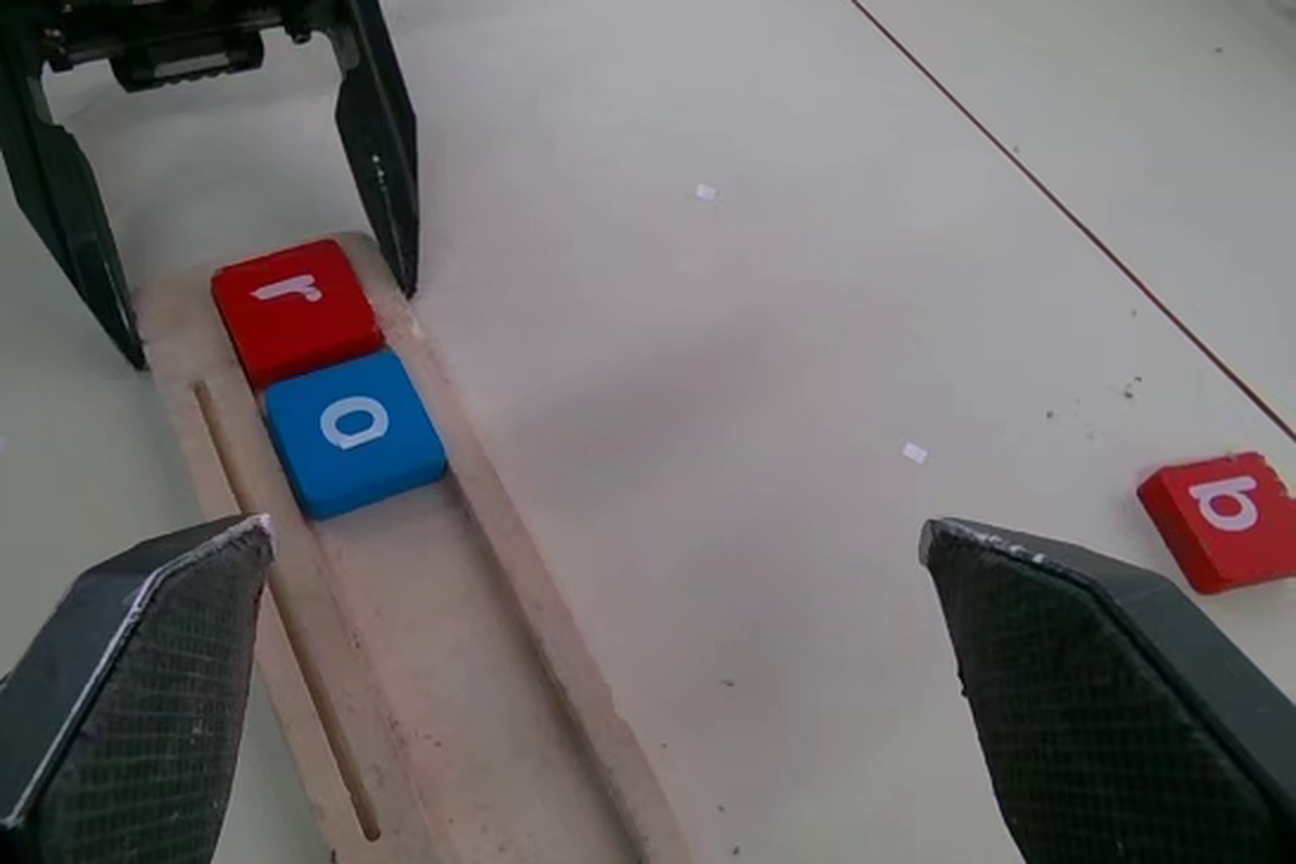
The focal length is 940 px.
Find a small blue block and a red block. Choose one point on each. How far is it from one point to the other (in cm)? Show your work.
Small blue block: pixel (354, 435), depth ≈ 19.9 cm
Red block: pixel (1225, 511), depth ≈ 21.1 cm
Offset across the image ≈ 19.6 cm
Depth offset = 21.1 - 19.9 = 1.2 cm
Total distance = sqrt(offset across the image^2 + depth offset^2) = sqrt(19.6^2 + 1.2^2) = 19.6 cm
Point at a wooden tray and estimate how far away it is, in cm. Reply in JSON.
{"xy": [497, 820], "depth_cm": 16.9}
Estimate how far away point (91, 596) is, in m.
0.072
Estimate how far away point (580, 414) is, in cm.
21.6
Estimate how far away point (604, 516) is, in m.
0.203
